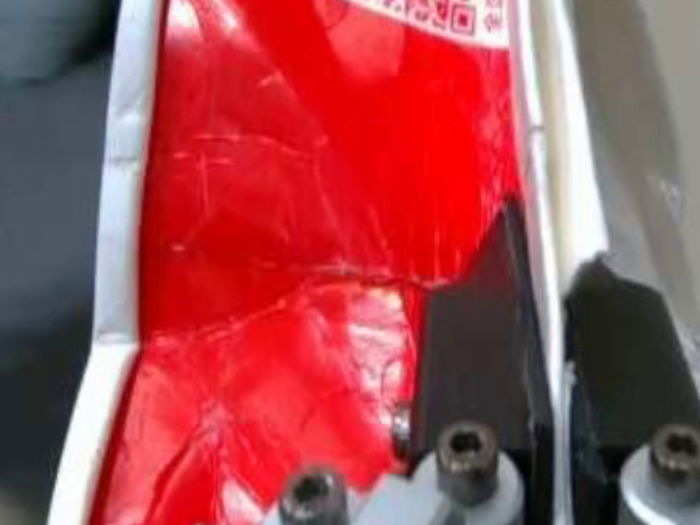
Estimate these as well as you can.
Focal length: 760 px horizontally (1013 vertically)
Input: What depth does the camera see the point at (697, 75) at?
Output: Estimated at 75.4 cm.
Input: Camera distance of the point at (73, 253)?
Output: I'd say 81.0 cm.
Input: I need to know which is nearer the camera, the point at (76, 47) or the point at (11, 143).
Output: I'd say the point at (11, 143).
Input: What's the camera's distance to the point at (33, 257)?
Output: 80.7 cm or so.
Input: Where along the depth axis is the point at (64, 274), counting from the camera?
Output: I'd say 78.4 cm.
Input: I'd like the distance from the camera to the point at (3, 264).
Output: The point at (3, 264) sits about 79.8 cm away.
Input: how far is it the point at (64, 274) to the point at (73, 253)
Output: The distance is about 3.0 cm.
